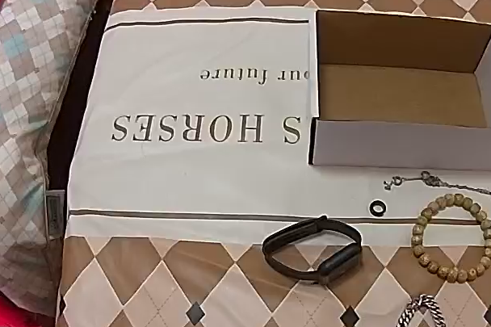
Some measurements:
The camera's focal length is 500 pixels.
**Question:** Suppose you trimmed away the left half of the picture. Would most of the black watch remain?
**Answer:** yes

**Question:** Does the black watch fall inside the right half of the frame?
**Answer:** yes

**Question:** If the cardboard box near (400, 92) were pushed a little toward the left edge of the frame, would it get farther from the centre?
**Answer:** no

